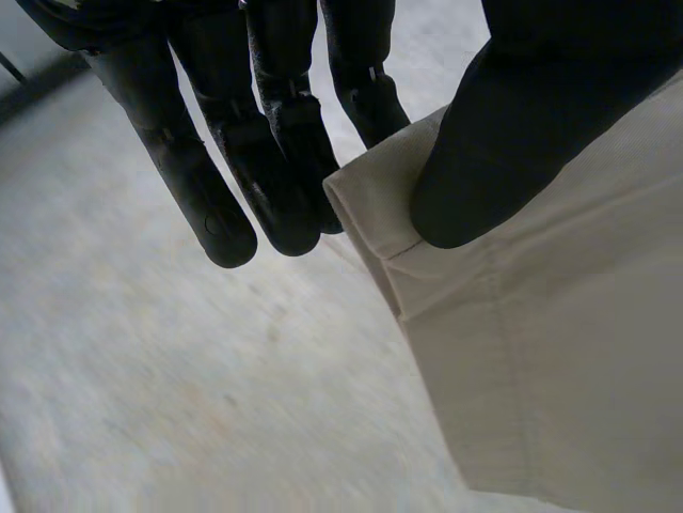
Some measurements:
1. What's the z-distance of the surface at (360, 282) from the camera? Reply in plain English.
Close to 61.0 cm.
